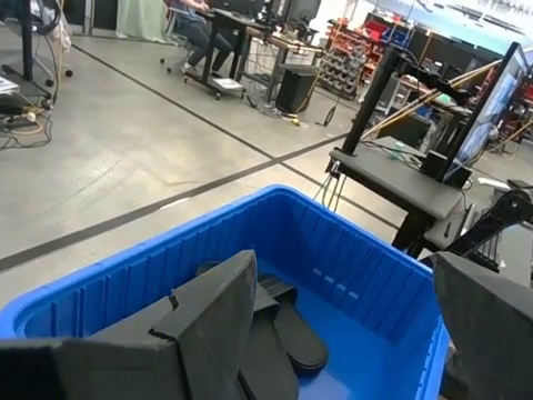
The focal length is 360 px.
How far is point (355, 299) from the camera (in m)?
0.784
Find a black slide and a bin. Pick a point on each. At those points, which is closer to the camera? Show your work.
Black slide: pixel (302, 343), depth ≈ 61.0 cm
Bin: pixel (369, 306), depth ≈ 77.2 cm
Comparison: 61.0 < 77.2
Closer: black slide
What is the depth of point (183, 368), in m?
0.060
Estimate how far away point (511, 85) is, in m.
1.220
